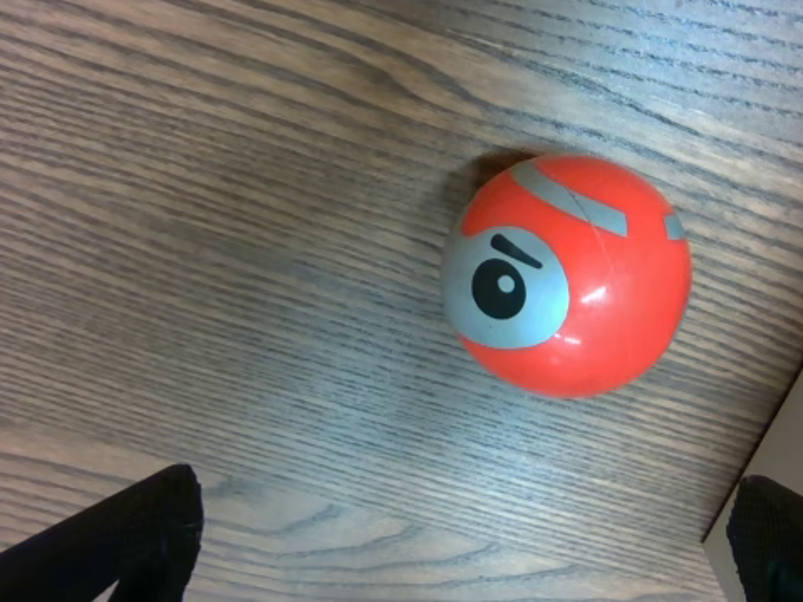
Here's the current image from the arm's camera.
In the approach direction, what's the distance between the fingertips and the red ball at pixel (565, 260)? -> Around 2.9cm forward.
Left of the end effector or right of it, where's the red ball at pixel (565, 260)? -> That's right.
in the cam frame, jaws up or down toward the red ball at pixel (565, 260) -> It's up.
